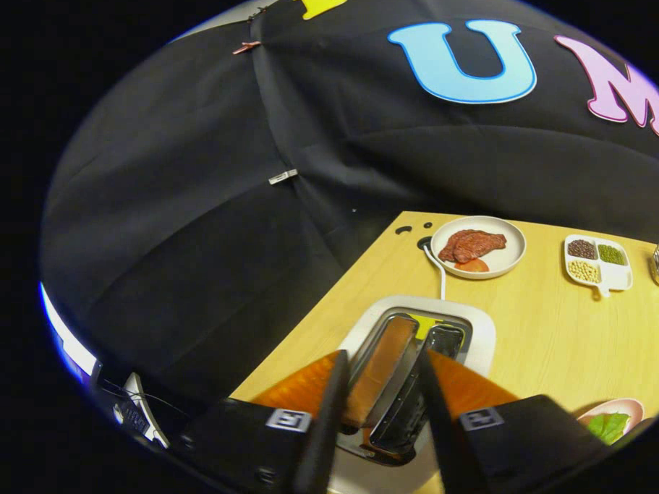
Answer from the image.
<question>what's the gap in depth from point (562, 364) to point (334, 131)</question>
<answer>About 50.1 cm.</answer>
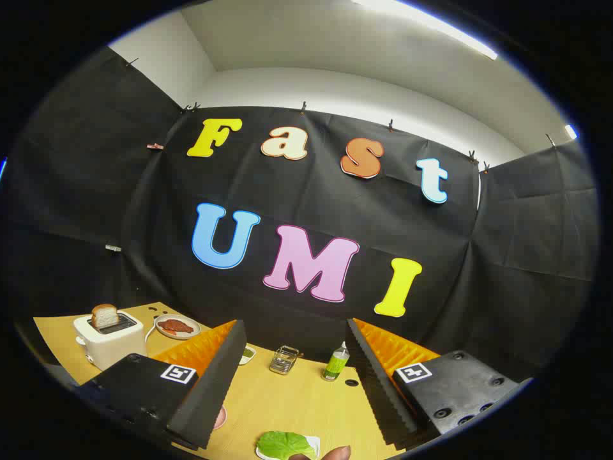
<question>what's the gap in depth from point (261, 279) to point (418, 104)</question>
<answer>About 12.9 cm.</answer>
